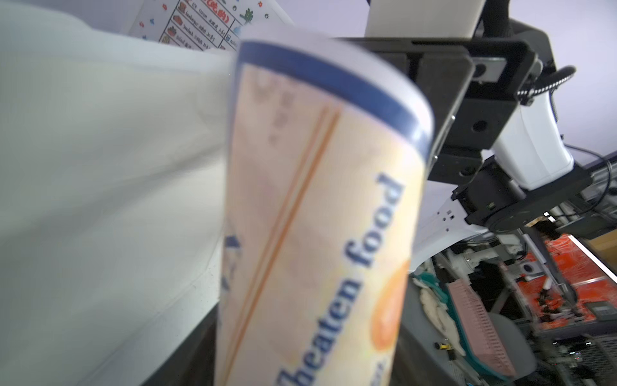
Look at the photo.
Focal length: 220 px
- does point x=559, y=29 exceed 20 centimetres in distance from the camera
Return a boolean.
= True
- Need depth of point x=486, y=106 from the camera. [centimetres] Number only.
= 11.4
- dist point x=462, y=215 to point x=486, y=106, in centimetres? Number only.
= 32.0
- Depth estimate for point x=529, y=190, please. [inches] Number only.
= 11.7
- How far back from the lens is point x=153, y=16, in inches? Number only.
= 12.5
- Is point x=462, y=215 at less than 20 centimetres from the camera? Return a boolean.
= False
